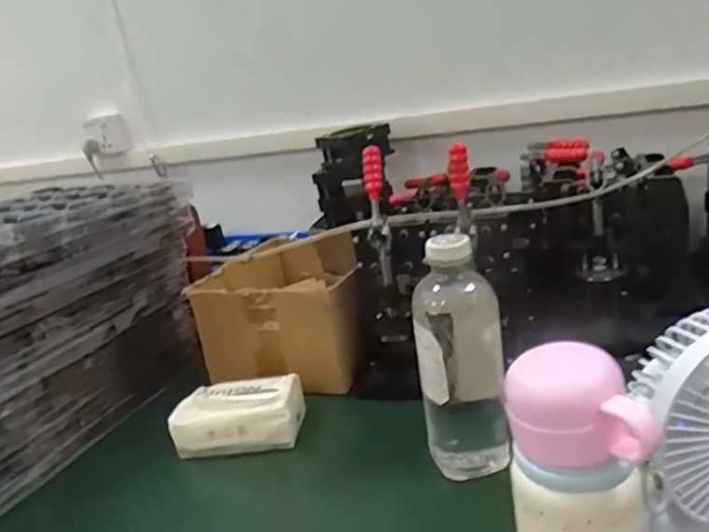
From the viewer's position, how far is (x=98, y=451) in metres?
0.728

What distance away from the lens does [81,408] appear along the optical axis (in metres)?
0.754

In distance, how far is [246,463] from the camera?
683 mm

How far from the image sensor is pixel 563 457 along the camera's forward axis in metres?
0.322

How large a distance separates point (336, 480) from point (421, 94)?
116.1 cm

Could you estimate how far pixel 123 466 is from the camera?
0.703 metres

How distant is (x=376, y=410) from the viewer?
2.367 ft

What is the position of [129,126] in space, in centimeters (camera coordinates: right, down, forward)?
(-51.3, -31.7, 136.3)

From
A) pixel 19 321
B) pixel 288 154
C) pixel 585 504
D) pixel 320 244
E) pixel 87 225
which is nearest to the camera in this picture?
pixel 585 504

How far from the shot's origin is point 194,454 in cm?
69.2

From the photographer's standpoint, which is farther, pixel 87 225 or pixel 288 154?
pixel 288 154

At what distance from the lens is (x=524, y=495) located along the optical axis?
0.349 metres

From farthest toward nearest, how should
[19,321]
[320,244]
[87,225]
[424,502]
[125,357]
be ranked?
[320,244] > [125,357] > [87,225] > [19,321] > [424,502]

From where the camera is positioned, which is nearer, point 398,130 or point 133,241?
point 133,241

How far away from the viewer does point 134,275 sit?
0.832 m

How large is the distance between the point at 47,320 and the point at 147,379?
0.194m

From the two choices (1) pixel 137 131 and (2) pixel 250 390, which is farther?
(1) pixel 137 131

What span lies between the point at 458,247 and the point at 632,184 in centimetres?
37.9

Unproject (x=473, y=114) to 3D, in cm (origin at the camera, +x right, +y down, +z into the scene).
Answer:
(21.1, -26.8, 105.8)

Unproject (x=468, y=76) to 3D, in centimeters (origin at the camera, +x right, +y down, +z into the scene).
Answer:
(30.1, -50.0, 157.5)

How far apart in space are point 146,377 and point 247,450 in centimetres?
25.0

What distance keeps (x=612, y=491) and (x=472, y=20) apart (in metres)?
1.469

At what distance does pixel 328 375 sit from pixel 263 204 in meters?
0.740
